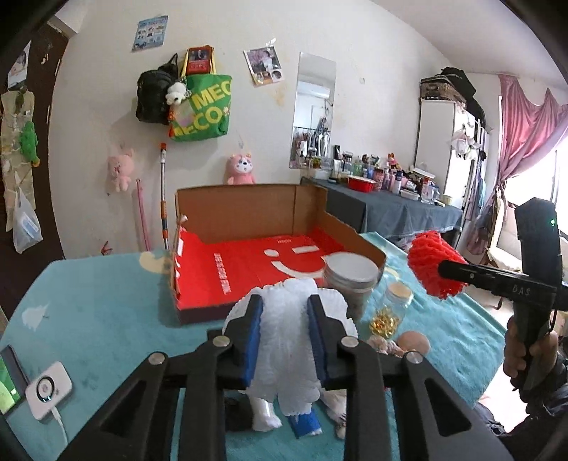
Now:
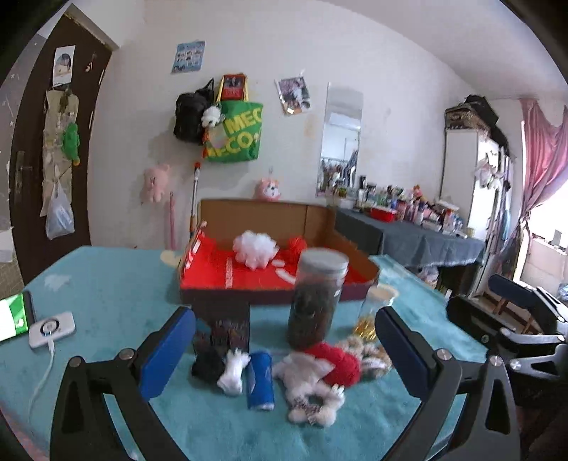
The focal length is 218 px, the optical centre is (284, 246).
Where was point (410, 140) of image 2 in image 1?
[385, 109]
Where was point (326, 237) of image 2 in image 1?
[318, 218]
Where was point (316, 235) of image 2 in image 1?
[306, 217]
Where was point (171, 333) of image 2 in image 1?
on the gripper
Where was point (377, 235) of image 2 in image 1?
[360, 208]
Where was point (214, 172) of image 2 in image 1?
[182, 152]
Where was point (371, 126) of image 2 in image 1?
[344, 95]
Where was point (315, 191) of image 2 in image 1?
[288, 162]
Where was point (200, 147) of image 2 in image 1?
[165, 127]
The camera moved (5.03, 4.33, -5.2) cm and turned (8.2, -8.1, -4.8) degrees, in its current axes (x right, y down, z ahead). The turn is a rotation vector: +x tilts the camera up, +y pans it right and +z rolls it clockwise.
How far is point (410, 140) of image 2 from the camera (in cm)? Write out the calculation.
Match in image 1: (385, 109)
Lens distortion: too large to triangulate
Depth by eye ≈ 149.9 cm
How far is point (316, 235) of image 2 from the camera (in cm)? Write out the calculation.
Match in image 1: (306, 217)
Lens distortion: small
Without the rotation = (306, 217) rotated by (-8.2, 8.1, 4.8) degrees = (339, 251)
Disparity in x = 339 - 316 = 23 px
Pixels from centre = 339 - 284 = 55 px
Depth = (focal length × move right - pixels from centre × move ahead) / disparity = (218 × 5.03 - 55 × (-5.2)) / 23 = (1096.54 - (-286)) / 23 = 1382.54 / 23 = 60.1 cm
